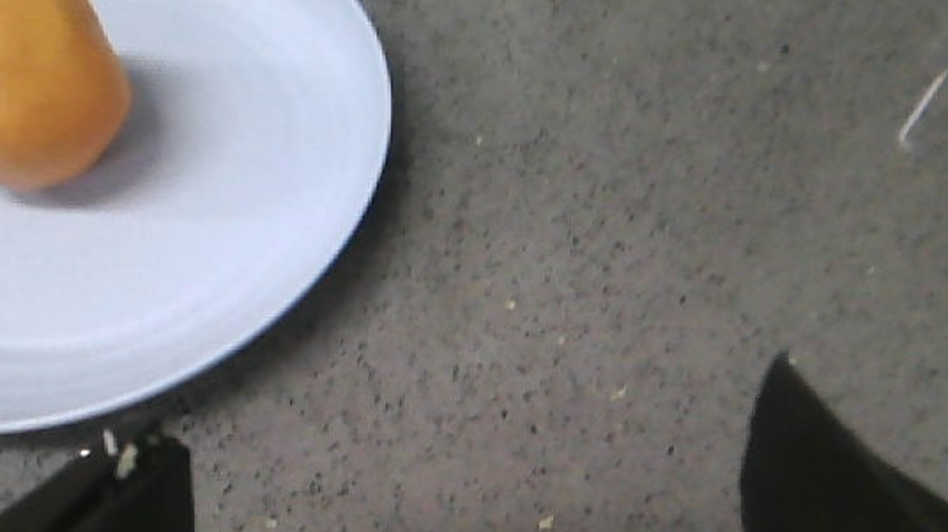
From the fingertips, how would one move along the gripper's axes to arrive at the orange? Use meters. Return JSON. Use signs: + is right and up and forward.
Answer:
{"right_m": -0.126, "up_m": 0.022, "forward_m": 0.154}
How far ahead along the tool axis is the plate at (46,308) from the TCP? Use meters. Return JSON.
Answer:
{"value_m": 0.161}
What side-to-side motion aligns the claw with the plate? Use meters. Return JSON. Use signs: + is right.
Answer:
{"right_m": -0.134}
